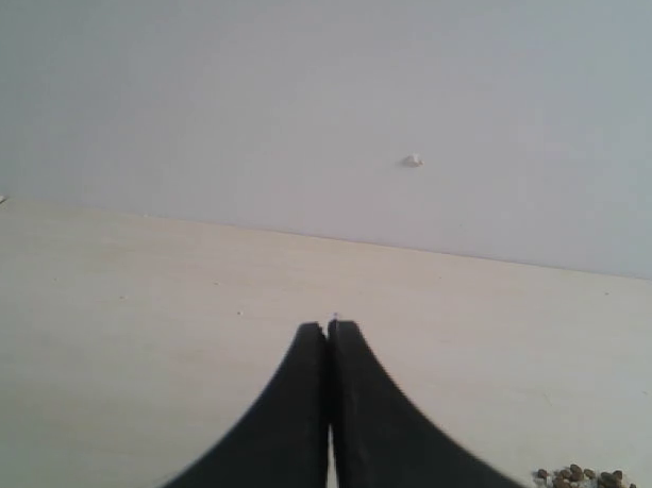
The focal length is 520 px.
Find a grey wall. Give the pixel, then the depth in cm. (x=302, y=96), 59 centimetres
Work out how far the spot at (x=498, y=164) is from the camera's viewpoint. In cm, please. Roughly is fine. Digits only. 64
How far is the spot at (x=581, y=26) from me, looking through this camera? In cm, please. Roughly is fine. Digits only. 55
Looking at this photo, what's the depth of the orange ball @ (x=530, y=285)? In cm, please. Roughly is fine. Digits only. Not in this picture
